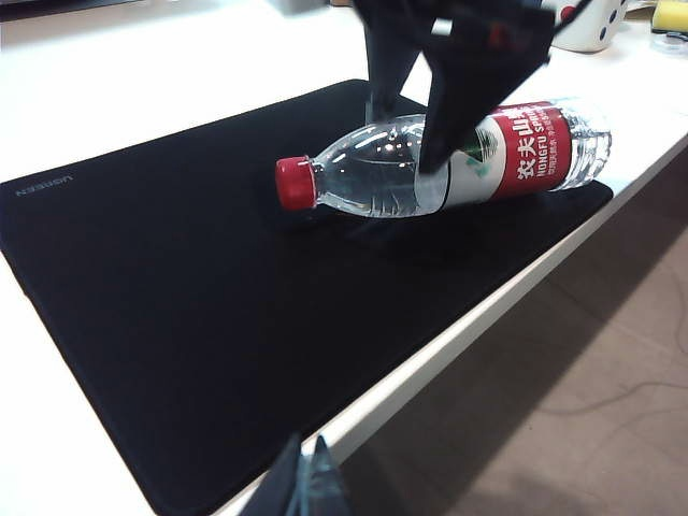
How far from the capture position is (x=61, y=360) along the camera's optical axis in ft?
0.776

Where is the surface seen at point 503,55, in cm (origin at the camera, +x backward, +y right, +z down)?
(-22.6, 6.9, -9.4)

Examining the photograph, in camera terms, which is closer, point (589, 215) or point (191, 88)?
point (589, 215)

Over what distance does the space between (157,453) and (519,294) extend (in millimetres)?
218

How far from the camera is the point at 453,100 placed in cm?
24.8

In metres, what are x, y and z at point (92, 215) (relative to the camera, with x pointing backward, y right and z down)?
(-0.319, -0.169, -0.028)

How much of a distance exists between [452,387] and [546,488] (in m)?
0.262

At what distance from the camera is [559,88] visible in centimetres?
53.3

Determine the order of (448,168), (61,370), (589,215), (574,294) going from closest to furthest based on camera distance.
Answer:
(61,370)
(448,168)
(589,215)
(574,294)

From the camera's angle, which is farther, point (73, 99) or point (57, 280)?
point (73, 99)

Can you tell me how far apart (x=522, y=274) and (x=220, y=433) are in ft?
0.648

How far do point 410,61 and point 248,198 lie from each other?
143 millimetres

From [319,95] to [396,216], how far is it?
230mm

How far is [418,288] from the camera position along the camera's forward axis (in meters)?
0.283

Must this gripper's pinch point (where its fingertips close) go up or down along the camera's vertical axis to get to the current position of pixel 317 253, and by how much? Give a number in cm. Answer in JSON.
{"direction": "up", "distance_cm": 4.2}

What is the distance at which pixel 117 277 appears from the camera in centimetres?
27.8

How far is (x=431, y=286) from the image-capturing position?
28.5 centimetres

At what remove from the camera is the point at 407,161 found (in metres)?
0.290

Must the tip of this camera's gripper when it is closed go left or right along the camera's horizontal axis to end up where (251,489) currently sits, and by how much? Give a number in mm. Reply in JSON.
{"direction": "left", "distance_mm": 32}

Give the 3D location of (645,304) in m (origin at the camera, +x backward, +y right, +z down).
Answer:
(-1.304, 0.777, 0.121)

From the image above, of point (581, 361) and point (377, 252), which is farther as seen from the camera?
point (581, 361)

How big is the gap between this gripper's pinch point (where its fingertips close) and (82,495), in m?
0.145

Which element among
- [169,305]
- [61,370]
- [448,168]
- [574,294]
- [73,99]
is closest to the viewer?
[61,370]

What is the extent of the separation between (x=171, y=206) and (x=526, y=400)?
3.145 feet

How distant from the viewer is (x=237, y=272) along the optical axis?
11.24 inches

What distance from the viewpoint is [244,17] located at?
67.9cm

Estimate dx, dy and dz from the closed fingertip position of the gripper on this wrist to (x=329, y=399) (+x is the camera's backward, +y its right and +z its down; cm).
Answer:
(-13.1, -0.2, 2.7)
